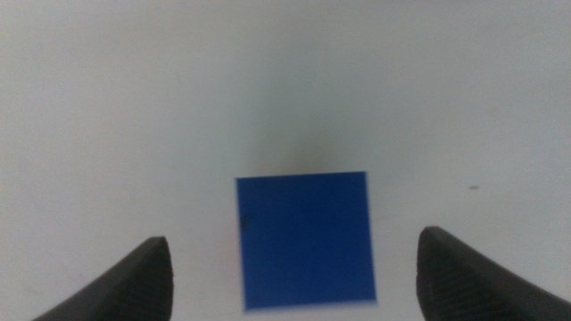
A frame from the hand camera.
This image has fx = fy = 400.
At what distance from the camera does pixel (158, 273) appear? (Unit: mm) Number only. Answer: 106
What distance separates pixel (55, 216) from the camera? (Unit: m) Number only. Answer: 0.285
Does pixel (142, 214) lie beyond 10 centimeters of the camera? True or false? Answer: true
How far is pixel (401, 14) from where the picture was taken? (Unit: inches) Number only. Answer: 12.1
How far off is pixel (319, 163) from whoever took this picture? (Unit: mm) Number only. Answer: 291
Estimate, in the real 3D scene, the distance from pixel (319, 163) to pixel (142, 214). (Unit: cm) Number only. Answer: 13.0
